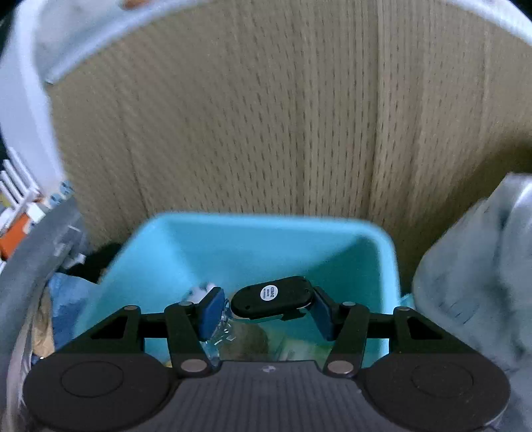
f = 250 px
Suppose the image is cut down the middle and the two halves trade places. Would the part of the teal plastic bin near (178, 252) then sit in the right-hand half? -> Yes.
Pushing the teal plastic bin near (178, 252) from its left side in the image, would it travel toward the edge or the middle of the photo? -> The middle.
